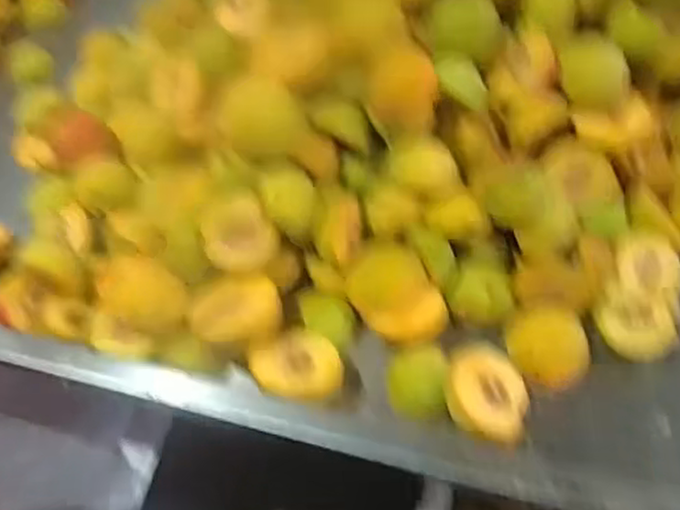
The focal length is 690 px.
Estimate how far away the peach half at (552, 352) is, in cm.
57.8
